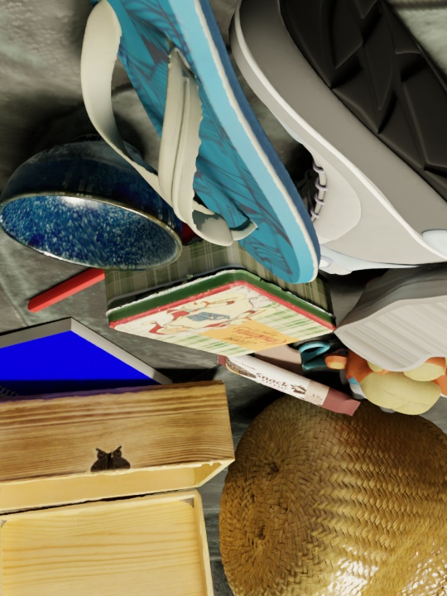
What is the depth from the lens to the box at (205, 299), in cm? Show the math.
Edge pixels: (104, 289), (331, 308)
Physical span across the line of sight ≈ 18.2 cm
Span in pixels = sqrt((331 - 104)^2 + (308 - 289)^2) = 228 px
Focal length ≈ 760 px
Distance from the camera = focal length * physical span / span in pixels = 760 * 18.2 / 228 = 60.7 cm
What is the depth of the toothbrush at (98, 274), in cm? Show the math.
Edge pixels: (27, 307), (192, 230)
Physical span across the line of sight ≈ 14.9 cm
Span in pixels = sqrt((192 - 27)^2 + (307 - 230)^2) = 182 px
Distance from the camera = focal length * physical span / span in pixels = 760 * 14.9 / 182 = 62.2 cm
